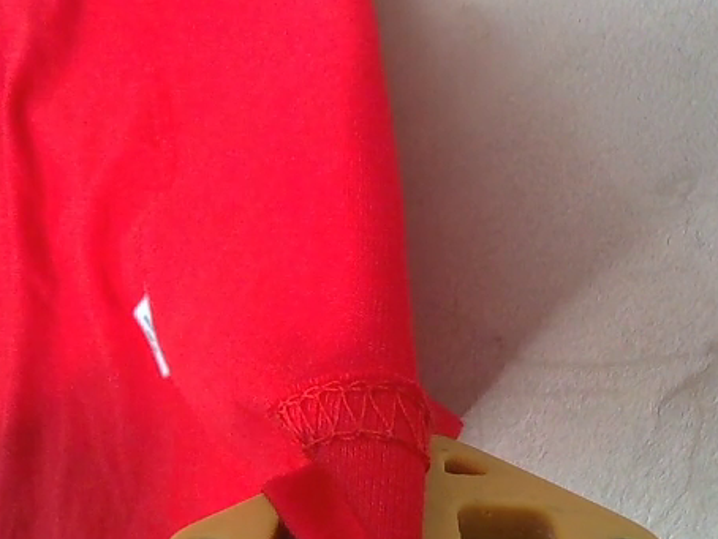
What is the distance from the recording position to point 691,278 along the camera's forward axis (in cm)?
13.8

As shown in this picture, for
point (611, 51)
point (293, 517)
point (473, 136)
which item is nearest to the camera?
point (293, 517)

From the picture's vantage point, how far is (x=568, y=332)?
15.8 centimetres

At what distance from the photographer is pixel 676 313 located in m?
0.140

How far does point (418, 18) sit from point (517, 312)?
10.0cm

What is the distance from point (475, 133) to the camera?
7.08 inches

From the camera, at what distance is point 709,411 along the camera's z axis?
0.443 ft

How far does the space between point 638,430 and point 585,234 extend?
50 millimetres

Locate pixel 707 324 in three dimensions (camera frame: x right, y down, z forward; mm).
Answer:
(79, 13, 136)

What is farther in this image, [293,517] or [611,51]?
[611,51]

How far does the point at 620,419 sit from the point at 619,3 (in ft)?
0.346

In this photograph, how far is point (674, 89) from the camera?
143mm

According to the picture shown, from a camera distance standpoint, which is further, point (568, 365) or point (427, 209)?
point (427, 209)

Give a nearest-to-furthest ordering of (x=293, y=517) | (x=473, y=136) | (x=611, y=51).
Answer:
(x=293, y=517)
(x=611, y=51)
(x=473, y=136)

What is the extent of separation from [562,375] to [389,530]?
0.104m

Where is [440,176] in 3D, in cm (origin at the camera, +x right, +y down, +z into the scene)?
(2.5, -2.8, 18.7)

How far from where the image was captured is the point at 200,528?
0.069 metres

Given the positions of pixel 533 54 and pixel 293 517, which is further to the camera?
pixel 533 54

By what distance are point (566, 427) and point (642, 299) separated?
0.126ft

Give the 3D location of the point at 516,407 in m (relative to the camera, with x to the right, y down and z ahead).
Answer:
(0.043, 0.037, 0.167)

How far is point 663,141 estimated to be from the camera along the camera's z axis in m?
0.144

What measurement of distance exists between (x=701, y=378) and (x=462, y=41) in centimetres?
11.6

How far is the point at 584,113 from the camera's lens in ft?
0.518
